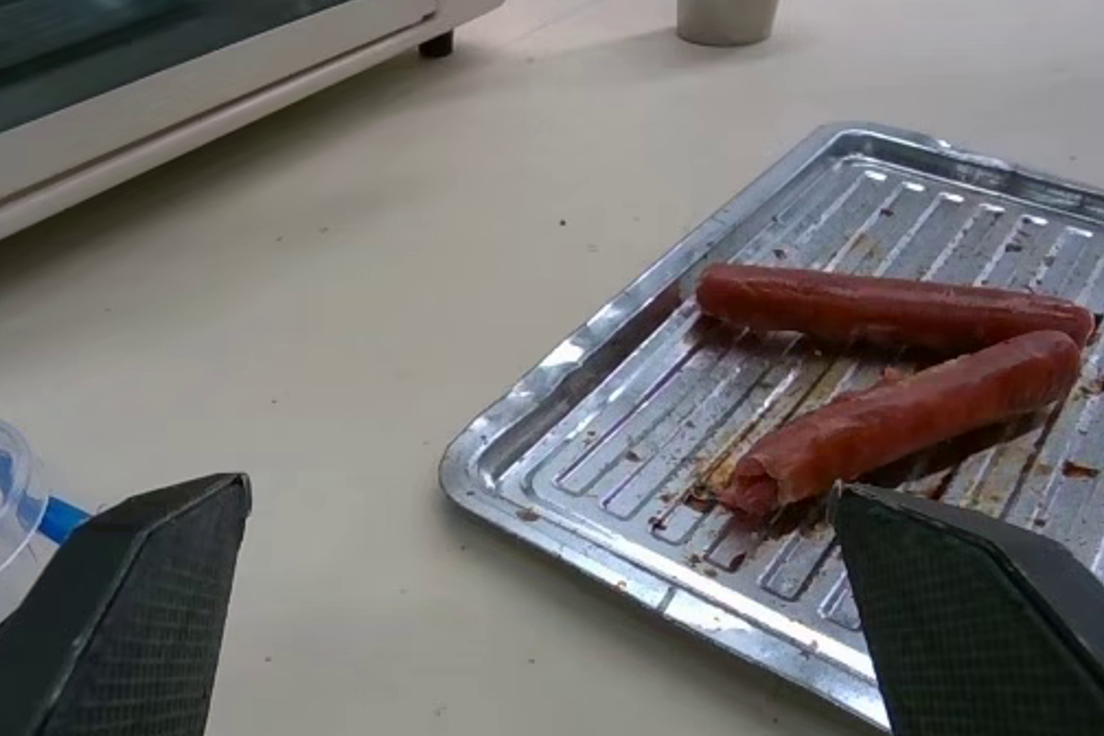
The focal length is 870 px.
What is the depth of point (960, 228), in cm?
27.5
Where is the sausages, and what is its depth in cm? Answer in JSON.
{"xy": [879, 307], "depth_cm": 22.6}
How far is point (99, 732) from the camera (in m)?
0.064
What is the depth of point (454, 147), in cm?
34.2
